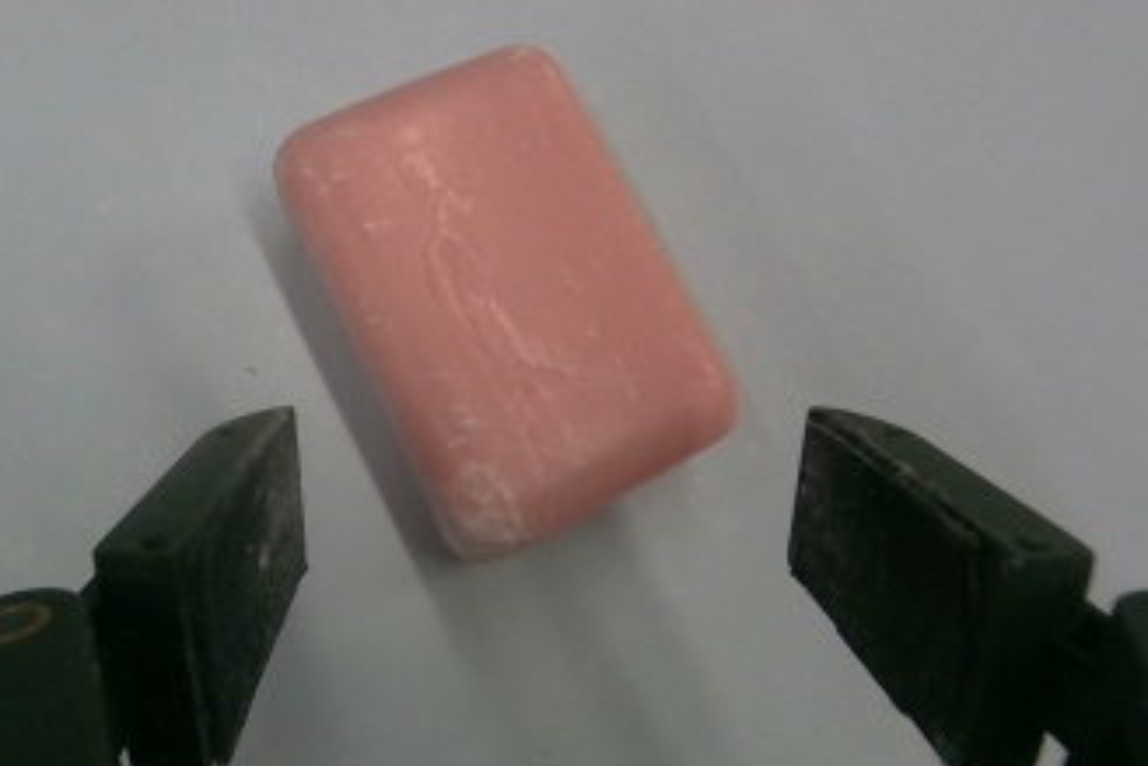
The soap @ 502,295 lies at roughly 12 centimeters from the camera.
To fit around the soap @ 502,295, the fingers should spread 5 centimeters.
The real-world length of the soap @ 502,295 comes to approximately 7 centimeters.
